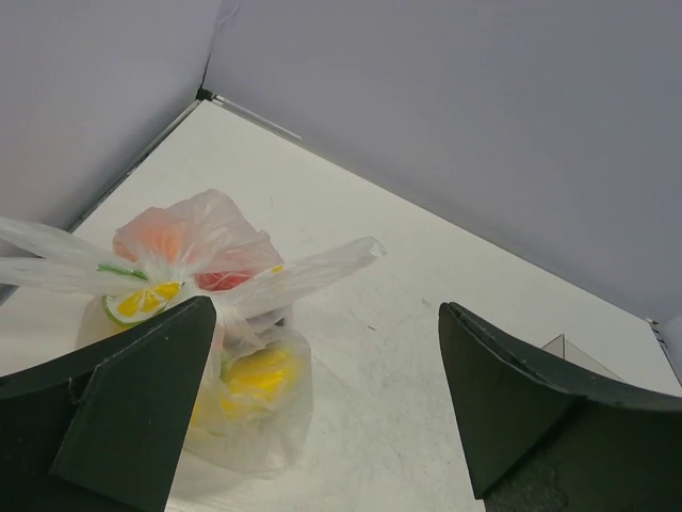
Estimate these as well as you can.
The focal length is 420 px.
Checking: how far is the surface at <217, 115> from the surface at <593, 482>? Measure in cm. No need to be exact. Reply in plain English.
Answer: Straight line: 80 centimeters.
Compute the depth of the surface at <606, 67> in camera coordinates. Measure in cm. No need to be exact. Reply in plain English.
Answer: It's roughly 66 centimeters from the lens.
How far apart are the surface at <227, 408> and the surface at <348, 488> in real space, point to point? Measure in cm. No need to be exact. Reply in plain English.
Answer: About 17 centimeters apart.
how about the surface at <396, 57>, is it farther than 40 centimeters from the camera
Answer: yes
the camera and the surface at <227, 408> less than 50 centimeters apart?
Answer: yes
What is the distance between the camera and the surface at <593, 482>? Measure in cm. No need to be exact. Reply in plain English.
Answer: Maybe 6 centimeters.
From the viewpoint of this shot, is the surface at <348, 488> under 80 centimeters away?
Answer: yes
